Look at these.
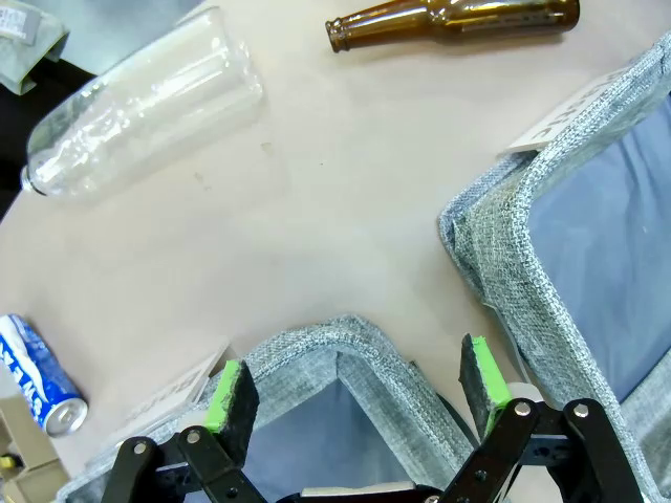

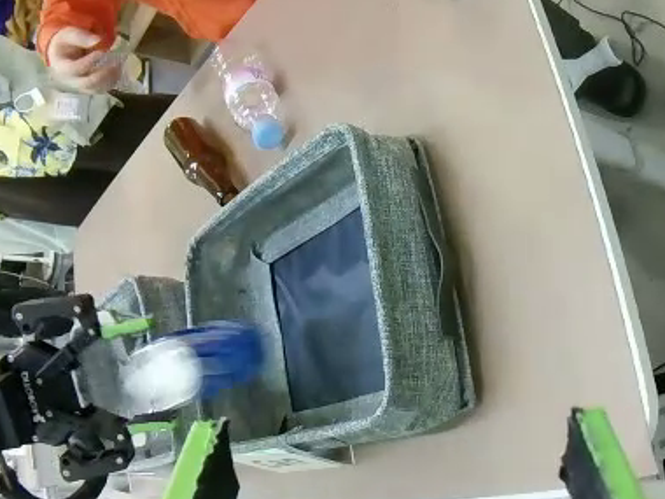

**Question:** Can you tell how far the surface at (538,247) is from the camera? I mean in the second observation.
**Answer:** 16.0 in

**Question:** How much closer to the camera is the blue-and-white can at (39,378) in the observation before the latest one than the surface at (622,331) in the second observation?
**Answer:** 3.8 in

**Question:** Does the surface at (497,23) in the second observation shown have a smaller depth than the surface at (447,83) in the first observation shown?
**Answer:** no

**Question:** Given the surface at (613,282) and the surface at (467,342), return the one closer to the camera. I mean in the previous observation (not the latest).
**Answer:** the surface at (467,342)

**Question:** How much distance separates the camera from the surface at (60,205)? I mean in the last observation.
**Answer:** 54.8 in

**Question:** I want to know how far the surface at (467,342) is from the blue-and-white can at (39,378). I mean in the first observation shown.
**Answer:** 13.6 in

